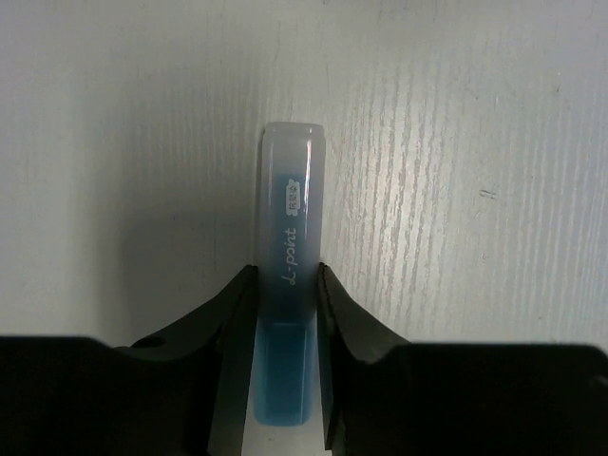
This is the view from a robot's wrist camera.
> Check: the pale-blue stubby marker located at (290, 210) nearer than 0.07 metres to camera? Write 1 for yes and 0 for no.
0
> Estimate how far from the lens the surface at (268, 42) is.
Approximately 0.141 metres
> Guess how far the surface at (222, 233) is from the lens.
Approximately 0.148 metres
> What depth does the camera see the surface at (510, 238) at?
Approximately 0.152 metres
> How far is the surface at (565, 33) away from the pale-blue stubby marker located at (290, 210)?
Approximately 0.127 metres
> Quick one: depth of the surface at (428, 165)?
Approximately 0.148 metres
> What's the camera's distance to the surface at (245, 159)?
Approximately 0.145 metres
